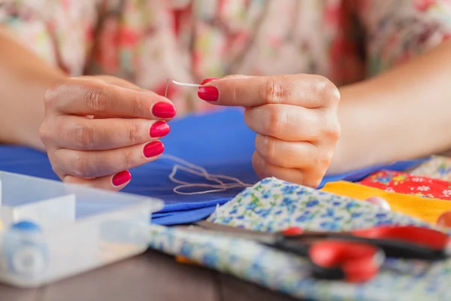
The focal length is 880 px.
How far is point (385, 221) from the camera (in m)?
0.49
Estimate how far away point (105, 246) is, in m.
0.48
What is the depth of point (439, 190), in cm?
62.7
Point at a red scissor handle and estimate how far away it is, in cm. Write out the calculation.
Pixel: (407, 235)
Endpoints: (352, 231), (449, 239)
Size in the image = √((449 - 352)² + (239 - 231)²) = 97 px
Physical size ≈ 5.2 cm
Depth = focal length × physical size / size in the image = 880 × 5.2 / 97 = 47.2 cm
